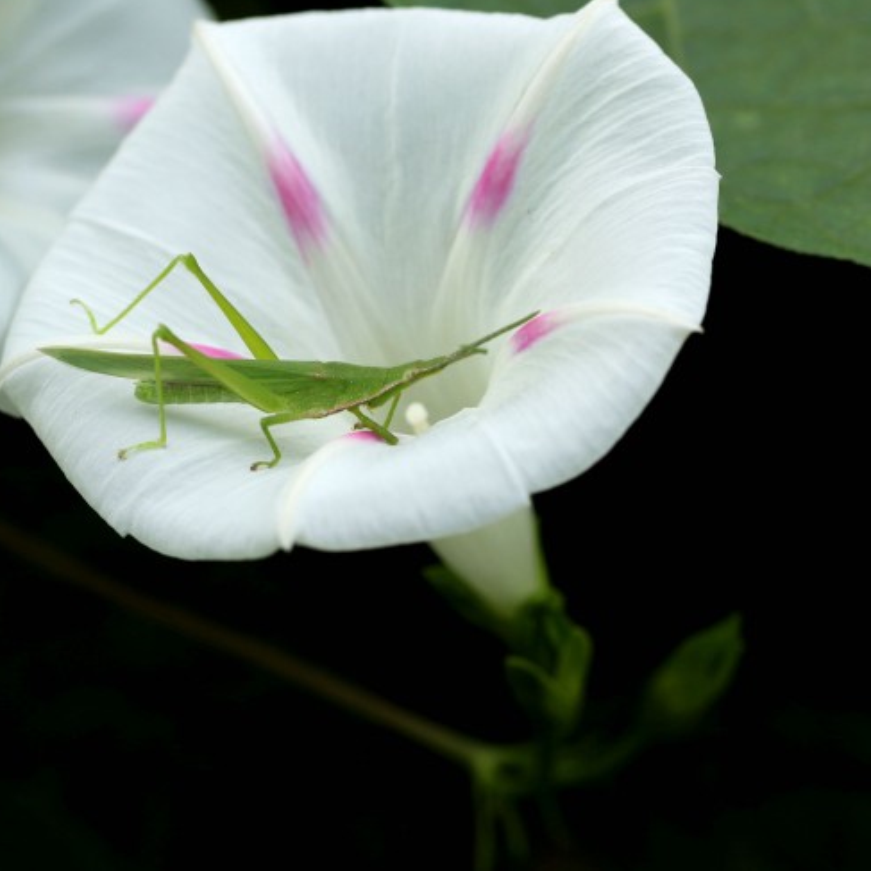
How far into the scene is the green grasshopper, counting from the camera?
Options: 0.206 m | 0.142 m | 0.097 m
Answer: 0.206 m
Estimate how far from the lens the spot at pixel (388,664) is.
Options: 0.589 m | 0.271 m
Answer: 0.271 m
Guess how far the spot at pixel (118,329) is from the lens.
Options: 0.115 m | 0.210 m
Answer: 0.210 m
